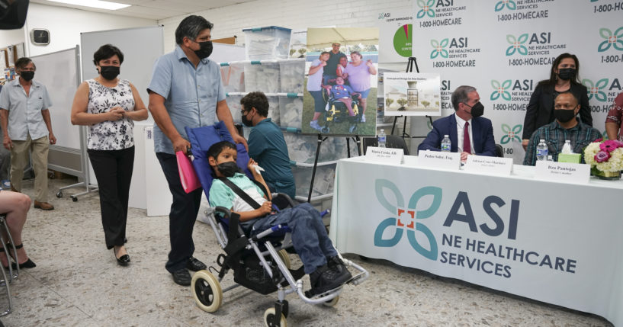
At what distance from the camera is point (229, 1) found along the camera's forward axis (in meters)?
8.44

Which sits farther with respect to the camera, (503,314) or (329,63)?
(329,63)

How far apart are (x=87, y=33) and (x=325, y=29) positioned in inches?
118

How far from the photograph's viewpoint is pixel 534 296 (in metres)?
2.45

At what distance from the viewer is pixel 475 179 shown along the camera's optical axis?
2.60 metres

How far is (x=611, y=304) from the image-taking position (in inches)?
87.5

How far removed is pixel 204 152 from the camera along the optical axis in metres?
2.49

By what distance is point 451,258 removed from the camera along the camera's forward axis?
2713 mm

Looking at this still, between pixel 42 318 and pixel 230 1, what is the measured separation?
733 cm

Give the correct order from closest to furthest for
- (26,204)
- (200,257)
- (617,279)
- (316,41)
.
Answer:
(617,279), (26,204), (200,257), (316,41)

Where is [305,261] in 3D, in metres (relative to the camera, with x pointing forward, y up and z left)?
(2.12, -0.49, 0.03)

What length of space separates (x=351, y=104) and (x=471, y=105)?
1.03m

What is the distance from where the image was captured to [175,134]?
2.50m

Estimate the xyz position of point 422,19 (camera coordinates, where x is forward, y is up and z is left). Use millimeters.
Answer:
(4848, 1656, -1279)

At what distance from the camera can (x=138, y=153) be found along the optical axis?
4.77 m

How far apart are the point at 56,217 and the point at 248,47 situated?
8.88 ft

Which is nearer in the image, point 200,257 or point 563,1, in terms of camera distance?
point 200,257

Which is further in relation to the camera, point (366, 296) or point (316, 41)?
point (316, 41)

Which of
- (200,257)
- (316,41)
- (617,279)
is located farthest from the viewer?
(316,41)

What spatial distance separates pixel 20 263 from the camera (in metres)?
2.95

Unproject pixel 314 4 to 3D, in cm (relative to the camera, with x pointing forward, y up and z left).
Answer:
(733, 275, -5)

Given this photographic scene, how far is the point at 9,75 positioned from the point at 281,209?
840cm

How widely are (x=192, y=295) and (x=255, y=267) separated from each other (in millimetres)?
617
